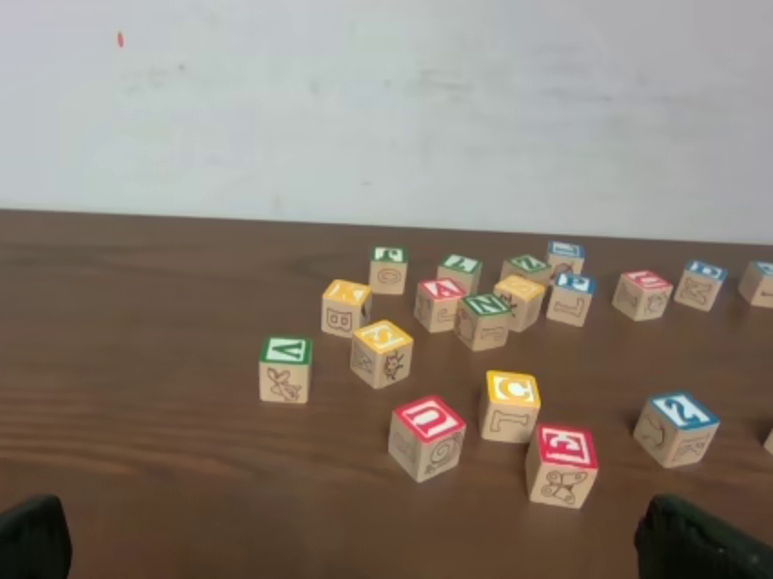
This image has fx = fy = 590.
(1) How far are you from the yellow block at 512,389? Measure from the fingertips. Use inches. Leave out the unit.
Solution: 10.7
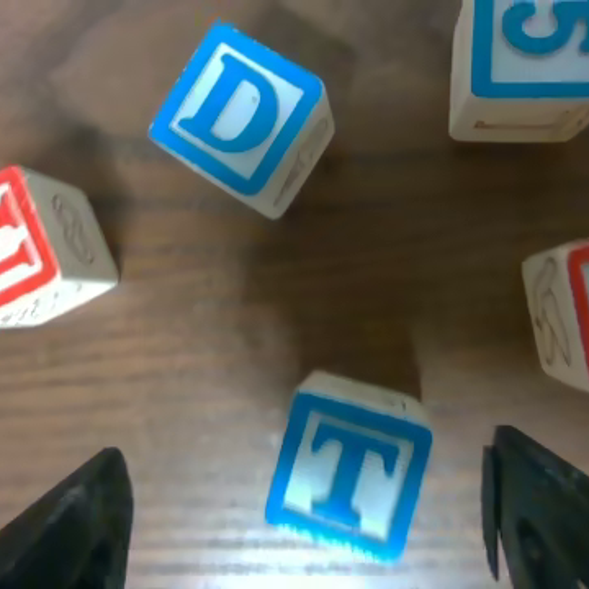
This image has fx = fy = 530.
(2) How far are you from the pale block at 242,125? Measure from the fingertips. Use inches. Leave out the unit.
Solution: 3.0
